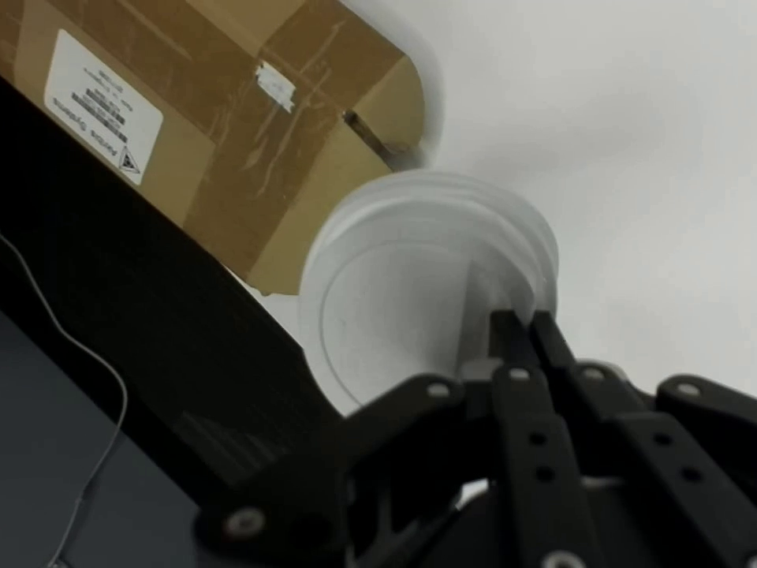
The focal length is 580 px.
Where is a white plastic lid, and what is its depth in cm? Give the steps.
Position in the image: (432, 253)
Endpoints: (300, 319), (550, 230)
Span in pixels = √((550 - 300)² + (319 - 230)²) = 265 px
Real span ≈ 8.1 cm
Distance = focal length · real span / span in pixels = 580 · 8.1 / 265 = 17.7 cm
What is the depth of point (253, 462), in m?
1.48
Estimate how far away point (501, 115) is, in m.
0.30
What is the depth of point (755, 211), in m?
0.28
